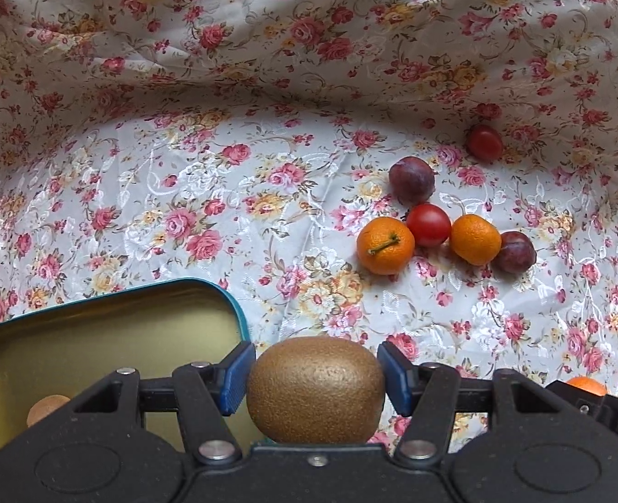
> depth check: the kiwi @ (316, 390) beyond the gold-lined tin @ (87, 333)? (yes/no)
No
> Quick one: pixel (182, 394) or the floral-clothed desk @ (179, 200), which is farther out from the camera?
That's the floral-clothed desk @ (179, 200).
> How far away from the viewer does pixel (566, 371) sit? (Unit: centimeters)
The camera is 23.3 cm from pixel (566, 371).
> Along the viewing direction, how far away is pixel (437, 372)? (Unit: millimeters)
It's roughly 96 mm from the lens.
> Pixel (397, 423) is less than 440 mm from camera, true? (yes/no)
Yes
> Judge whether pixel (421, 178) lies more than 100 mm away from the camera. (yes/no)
Yes
